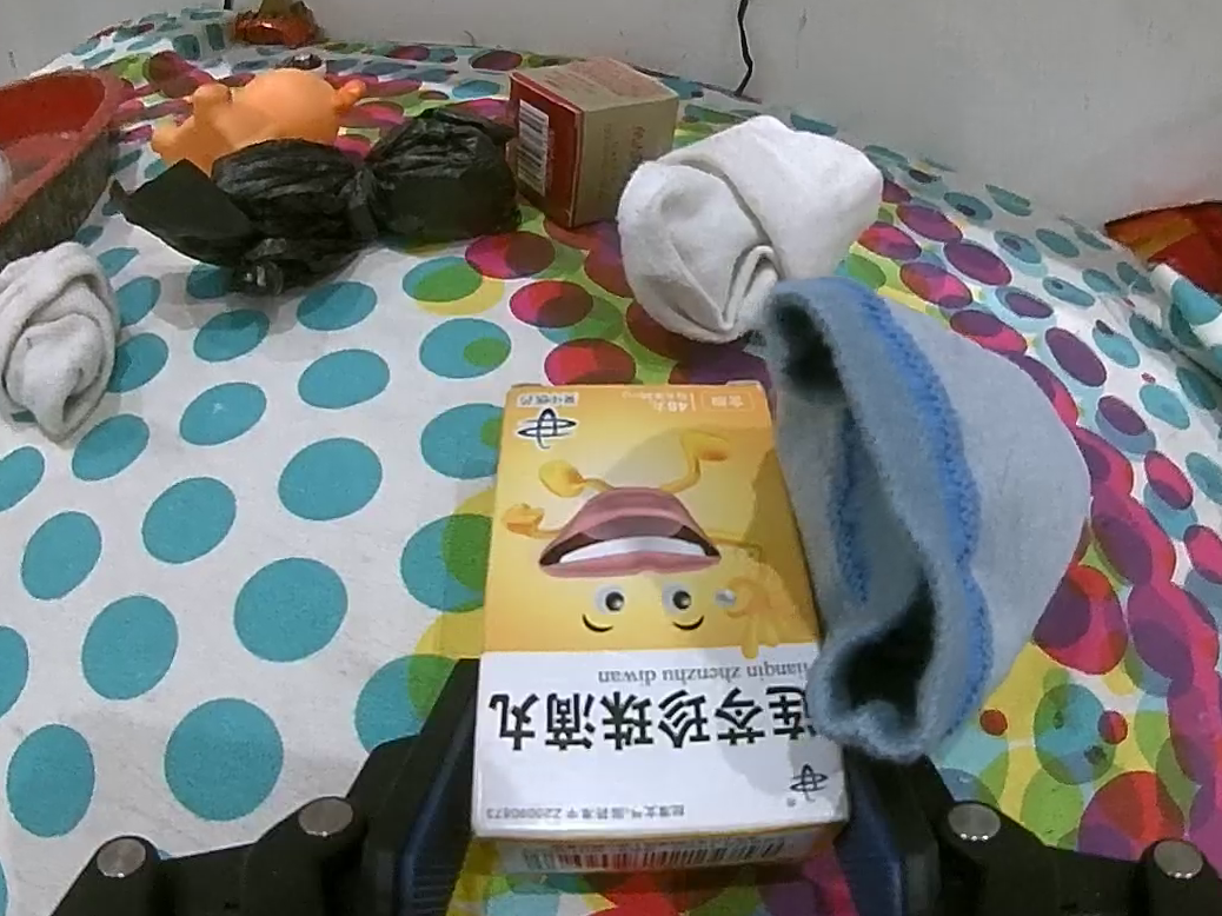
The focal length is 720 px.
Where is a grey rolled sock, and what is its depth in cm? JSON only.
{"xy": [44, 332], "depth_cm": 14.0}
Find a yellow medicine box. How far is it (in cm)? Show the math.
Position in the image: (651, 603)
Opposite edges: (484, 628), (813, 622)
Apparent size = √((813 - 484)² + (628 - 622)²) = 329 px
True size ≈ 4.9 cm
Distance = focal length × true size / apparent size = 720 × 4.9 / 329 = 10.7 cm
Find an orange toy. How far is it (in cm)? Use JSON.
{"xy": [261, 114], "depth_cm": 19.6}
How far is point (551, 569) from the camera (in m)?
0.110
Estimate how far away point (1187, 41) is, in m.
0.219
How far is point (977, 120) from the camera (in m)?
0.299
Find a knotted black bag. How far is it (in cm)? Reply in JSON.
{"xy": [344, 192], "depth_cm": 19.6}
